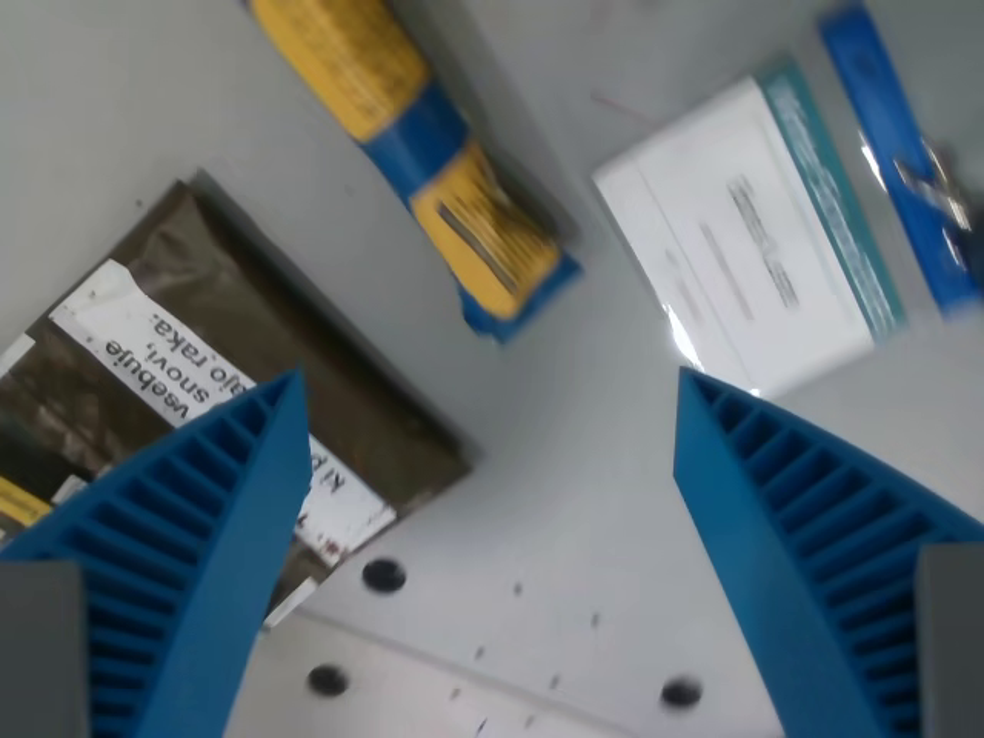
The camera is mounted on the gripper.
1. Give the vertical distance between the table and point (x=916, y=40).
0.0 cm
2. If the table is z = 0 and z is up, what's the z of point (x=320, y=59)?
3.2 cm
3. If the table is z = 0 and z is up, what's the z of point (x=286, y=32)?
2.9 cm
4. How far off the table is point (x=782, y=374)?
0.0 cm
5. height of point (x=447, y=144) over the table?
2.9 cm
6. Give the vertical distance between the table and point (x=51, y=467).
1.7 cm
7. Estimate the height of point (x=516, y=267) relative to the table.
2.9 cm
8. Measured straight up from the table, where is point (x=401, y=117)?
3.3 cm
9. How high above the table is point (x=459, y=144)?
2.7 cm
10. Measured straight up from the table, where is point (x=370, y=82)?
3.4 cm
